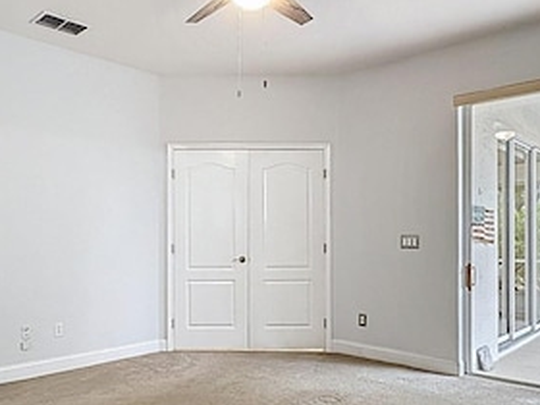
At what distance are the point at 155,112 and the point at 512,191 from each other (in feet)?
12.1

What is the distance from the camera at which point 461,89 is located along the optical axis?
541cm

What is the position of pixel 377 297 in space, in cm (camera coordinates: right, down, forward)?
(103, 95, 595)

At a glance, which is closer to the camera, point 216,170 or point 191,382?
point 191,382

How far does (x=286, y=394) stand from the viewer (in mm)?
4512

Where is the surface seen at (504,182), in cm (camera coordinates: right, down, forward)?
(226, -18, 613)

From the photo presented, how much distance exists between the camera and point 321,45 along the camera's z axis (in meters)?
5.33

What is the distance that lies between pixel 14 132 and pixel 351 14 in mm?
2874

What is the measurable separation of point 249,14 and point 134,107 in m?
1.89

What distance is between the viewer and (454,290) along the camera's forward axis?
17.7 ft

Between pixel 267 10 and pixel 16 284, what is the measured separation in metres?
2.99

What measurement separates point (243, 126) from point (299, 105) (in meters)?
0.62

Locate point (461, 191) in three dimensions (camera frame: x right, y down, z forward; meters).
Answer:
(1.66, -0.08, 5.46)

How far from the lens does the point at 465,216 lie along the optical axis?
5462 mm

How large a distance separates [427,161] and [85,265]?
330cm

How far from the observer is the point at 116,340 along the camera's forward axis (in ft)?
18.5

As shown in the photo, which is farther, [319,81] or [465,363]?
[319,81]

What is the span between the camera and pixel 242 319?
6269 millimetres

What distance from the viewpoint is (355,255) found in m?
6.15

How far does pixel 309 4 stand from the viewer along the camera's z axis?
4.40 meters
